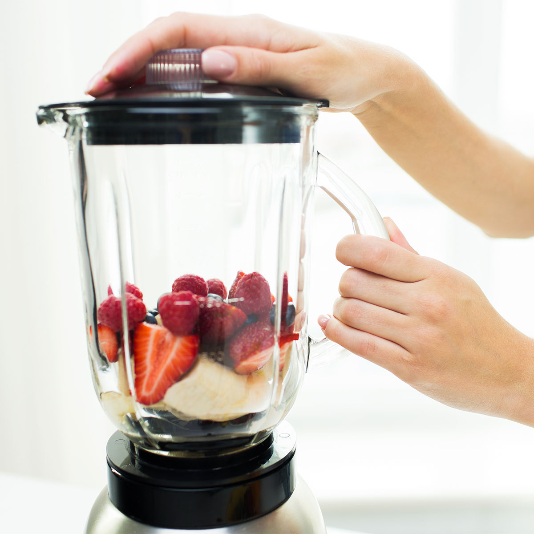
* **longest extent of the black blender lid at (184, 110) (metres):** 0.155
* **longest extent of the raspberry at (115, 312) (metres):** 0.029
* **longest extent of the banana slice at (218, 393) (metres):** 0.059
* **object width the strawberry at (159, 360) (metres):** 0.031
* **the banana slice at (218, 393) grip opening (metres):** 0.032
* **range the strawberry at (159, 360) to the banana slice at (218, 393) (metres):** 0.037
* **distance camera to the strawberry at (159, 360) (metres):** 0.484
